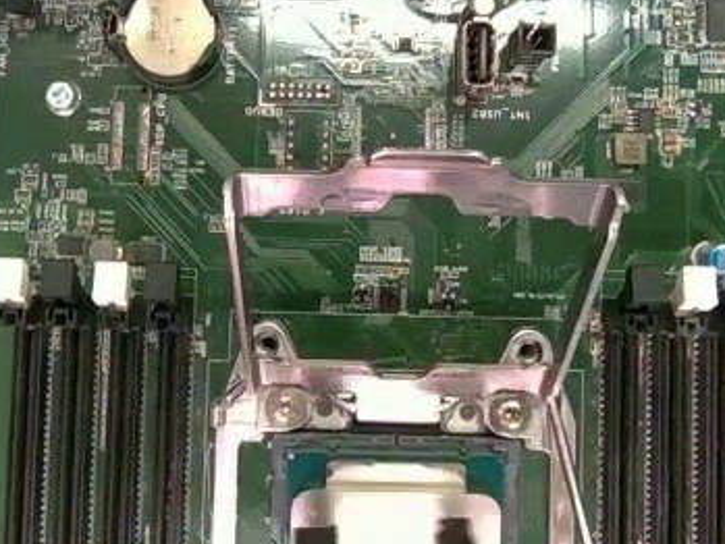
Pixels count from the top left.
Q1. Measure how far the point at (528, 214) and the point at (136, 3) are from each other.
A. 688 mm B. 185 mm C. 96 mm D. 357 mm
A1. C.

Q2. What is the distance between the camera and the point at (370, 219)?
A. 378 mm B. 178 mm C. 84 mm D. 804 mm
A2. B.

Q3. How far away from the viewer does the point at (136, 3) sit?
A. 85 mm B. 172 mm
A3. B.

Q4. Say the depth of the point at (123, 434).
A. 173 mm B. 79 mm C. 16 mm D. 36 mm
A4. A.

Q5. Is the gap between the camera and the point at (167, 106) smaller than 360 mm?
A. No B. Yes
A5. B.

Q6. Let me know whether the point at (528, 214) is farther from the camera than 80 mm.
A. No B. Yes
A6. B.

